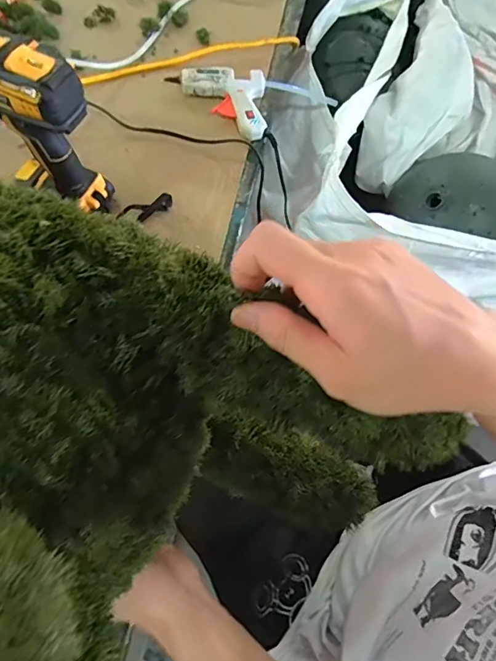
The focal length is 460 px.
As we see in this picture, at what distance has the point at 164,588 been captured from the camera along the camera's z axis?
0.34 meters

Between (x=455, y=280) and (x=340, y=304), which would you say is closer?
(x=340, y=304)

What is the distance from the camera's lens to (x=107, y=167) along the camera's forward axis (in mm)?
601

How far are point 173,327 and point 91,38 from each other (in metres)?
0.67

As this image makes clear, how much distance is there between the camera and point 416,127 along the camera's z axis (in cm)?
70.9

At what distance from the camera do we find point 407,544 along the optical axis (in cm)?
42.8

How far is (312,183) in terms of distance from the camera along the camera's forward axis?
71.0 centimetres

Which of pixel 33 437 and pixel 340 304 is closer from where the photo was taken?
pixel 340 304

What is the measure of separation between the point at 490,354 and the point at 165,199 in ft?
1.48

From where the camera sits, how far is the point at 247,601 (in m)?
0.50

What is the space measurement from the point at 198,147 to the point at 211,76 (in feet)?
0.37

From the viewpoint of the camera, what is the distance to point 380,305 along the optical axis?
0.20m

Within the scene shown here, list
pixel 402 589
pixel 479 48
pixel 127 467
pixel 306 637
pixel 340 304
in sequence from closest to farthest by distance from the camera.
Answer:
pixel 340 304
pixel 127 467
pixel 402 589
pixel 306 637
pixel 479 48

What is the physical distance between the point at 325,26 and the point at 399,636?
2.893ft

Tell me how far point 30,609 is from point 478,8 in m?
1.16

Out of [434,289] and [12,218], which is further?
[12,218]

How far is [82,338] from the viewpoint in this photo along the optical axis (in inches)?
9.90

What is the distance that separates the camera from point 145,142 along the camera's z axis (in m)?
0.61

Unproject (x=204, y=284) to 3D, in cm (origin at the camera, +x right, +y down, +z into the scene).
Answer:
(-2.5, -2.7, 26.4)

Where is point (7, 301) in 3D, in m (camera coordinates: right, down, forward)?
(-0.126, -0.015, 0.238)

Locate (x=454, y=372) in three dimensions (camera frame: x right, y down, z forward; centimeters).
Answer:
(9.4, 1.9, 20.7)

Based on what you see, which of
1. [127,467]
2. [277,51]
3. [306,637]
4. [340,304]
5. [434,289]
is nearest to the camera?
[340,304]

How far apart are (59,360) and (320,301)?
13.9cm
